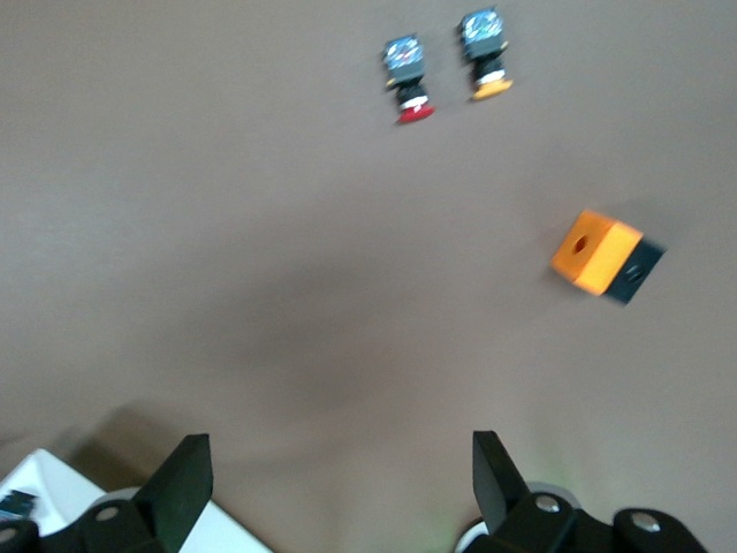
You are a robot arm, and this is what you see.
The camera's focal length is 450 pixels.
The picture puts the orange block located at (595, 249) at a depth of 460 millimeters.
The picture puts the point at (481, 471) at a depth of 142 millimeters.
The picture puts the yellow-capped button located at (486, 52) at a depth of 437 millimeters.
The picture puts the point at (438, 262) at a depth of 536 millimeters.
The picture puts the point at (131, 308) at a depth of 558 millimeters.
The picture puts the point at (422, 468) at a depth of 634 millimeters.
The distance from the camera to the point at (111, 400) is 601 millimeters.
